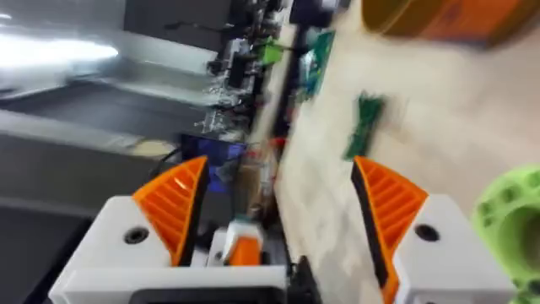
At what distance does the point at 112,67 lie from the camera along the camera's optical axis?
14.931ft

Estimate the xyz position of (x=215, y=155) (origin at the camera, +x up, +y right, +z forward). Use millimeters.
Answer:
(-34, -242, 1283)

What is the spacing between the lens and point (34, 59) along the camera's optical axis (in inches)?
147.83

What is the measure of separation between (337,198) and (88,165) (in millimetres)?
2206

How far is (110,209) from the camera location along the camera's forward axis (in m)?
0.126

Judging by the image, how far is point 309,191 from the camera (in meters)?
0.627

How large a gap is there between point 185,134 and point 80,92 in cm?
361.2

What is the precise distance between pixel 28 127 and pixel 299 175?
237.4 cm

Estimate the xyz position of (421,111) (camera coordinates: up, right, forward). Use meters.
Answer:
(0.038, 0.157, 0.328)

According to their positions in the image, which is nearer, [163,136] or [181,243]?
[181,243]

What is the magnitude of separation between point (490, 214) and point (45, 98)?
4.586 meters

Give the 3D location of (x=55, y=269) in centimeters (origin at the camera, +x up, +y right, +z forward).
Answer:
(-80.5, -143.5, 202.3)

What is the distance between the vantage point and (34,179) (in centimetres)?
222.5

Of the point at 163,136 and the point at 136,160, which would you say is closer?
the point at 136,160

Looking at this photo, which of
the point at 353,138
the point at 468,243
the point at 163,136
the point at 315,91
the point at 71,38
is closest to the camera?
the point at 468,243

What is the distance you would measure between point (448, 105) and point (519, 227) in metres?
0.133

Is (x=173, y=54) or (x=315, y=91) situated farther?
(x=173, y=54)

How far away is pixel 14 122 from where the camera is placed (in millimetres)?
2248

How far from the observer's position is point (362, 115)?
436 millimetres

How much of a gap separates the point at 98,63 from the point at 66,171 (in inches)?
115.06

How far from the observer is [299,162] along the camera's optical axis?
75.4 centimetres

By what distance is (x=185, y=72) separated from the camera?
4569 millimetres

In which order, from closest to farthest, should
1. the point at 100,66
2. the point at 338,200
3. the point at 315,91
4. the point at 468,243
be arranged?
the point at 468,243 < the point at 338,200 < the point at 315,91 < the point at 100,66
